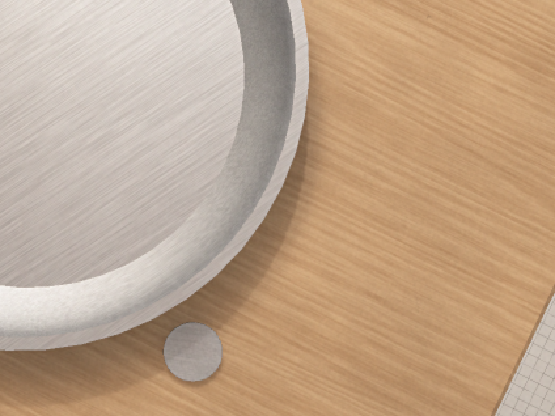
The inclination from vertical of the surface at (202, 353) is 90 deg.
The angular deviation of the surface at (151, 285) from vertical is 55 deg.
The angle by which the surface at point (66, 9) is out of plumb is 90 deg.
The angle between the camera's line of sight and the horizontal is 81 deg.
